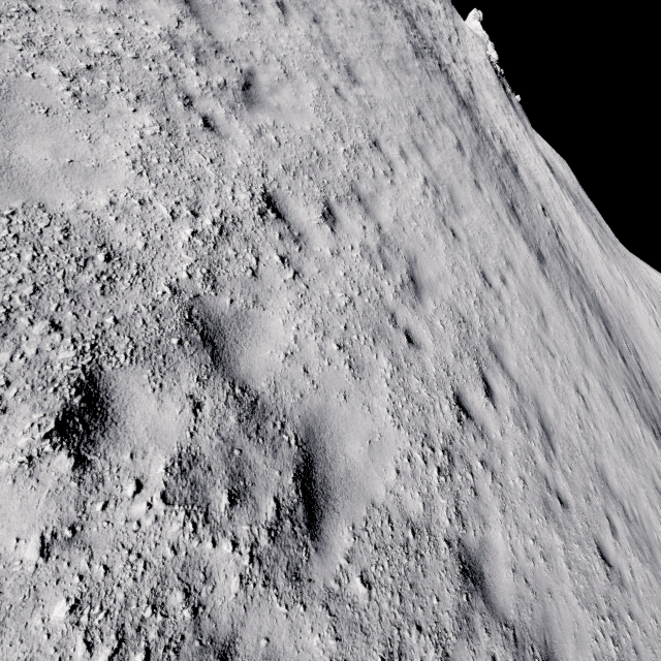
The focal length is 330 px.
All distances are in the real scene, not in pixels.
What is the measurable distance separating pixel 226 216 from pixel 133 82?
77.2 inches

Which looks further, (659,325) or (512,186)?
(659,325)

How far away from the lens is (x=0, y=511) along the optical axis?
188cm

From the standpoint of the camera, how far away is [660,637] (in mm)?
5922

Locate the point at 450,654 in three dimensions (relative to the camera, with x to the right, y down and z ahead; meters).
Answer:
(1.18, 3.16, 3.23)

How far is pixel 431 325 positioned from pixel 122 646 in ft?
16.9

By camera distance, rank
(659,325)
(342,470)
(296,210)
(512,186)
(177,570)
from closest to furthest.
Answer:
(177,570) → (342,470) → (296,210) → (512,186) → (659,325)

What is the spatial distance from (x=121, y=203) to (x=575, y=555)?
8.08 metres

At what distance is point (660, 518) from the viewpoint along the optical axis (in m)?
8.73

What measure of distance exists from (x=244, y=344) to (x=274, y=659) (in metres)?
2.47

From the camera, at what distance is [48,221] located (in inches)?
108

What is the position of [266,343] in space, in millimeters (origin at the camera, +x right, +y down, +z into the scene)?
(-679, 138, 3531)

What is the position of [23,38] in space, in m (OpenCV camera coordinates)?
(-3.09, -2.94, 3.33)

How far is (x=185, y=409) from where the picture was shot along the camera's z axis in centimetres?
275

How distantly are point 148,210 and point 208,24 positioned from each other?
4.31 meters

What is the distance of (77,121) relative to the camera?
3309mm

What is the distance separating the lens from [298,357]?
3699 mm

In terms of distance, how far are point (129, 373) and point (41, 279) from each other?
0.97 m

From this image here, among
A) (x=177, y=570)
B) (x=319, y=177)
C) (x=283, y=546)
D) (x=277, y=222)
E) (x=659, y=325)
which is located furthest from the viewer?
(x=659, y=325)

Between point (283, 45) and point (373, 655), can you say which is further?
point (283, 45)

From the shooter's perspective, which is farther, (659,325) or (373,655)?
(659,325)

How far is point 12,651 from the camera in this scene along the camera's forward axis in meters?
1.70

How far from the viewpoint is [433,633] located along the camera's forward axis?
10.5 feet
